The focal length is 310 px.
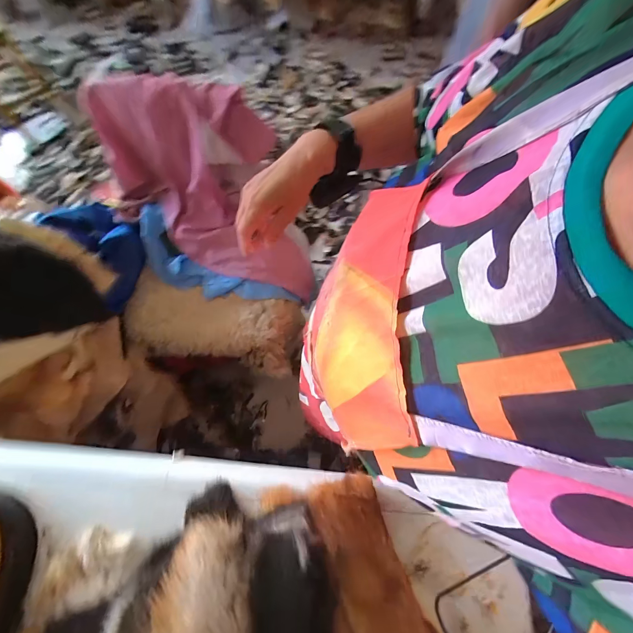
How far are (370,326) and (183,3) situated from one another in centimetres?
242.5

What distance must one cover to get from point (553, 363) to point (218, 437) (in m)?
1.268

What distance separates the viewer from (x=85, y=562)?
0.472 meters

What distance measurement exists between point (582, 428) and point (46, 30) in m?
2.836

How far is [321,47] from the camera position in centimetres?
222.5

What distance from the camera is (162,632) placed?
1.232ft

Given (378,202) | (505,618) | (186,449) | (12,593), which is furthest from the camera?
(186,449)

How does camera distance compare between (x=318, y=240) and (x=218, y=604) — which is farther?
(x=318, y=240)

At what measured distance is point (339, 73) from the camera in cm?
233.8

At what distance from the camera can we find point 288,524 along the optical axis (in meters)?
0.494

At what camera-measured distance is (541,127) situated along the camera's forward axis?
16.1 cm

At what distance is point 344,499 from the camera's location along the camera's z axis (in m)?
0.507

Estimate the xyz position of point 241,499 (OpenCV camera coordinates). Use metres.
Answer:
(-0.130, 0.319, 0.537)

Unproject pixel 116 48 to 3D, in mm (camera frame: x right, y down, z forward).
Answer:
(-1183, -1588, 1826)

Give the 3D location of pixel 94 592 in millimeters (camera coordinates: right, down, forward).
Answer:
(-313, 388, 434)

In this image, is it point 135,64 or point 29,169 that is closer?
point 29,169

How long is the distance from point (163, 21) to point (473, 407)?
259.5 cm

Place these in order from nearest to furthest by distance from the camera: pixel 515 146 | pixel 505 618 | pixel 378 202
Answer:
1. pixel 515 146
2. pixel 378 202
3. pixel 505 618

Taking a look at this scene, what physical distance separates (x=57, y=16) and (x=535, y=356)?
2.618 meters

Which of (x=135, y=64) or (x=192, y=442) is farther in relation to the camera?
(x=135, y=64)

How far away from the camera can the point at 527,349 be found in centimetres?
15.5

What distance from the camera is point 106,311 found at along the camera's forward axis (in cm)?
82.2

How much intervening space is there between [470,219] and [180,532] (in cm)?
58.4
